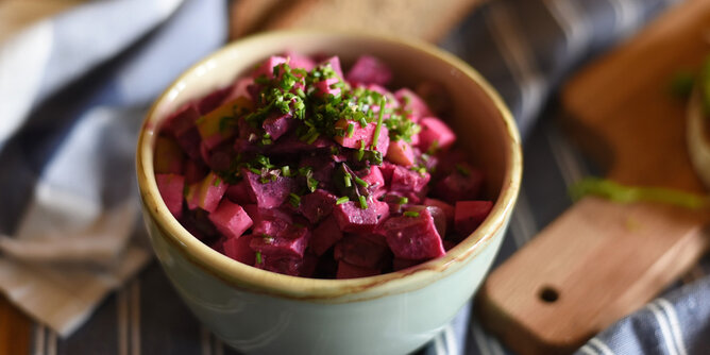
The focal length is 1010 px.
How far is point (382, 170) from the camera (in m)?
0.352
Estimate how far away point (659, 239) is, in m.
0.428
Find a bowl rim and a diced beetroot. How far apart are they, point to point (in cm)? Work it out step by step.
Bowl rim: at (315, 285), depth ~ 31.5 cm
Diced beetroot: at (413, 236), depth ~ 32.9 cm
Difference across the image ~ 3.5 cm
Depth difference = 32.9 - 31.5 = 1.4 cm
Total distance = sqrt(difference across the image**2 + depth difference**2) = sqrt(3.5**2 + 1.4**2) = 3.8 cm
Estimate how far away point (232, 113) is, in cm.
36.5
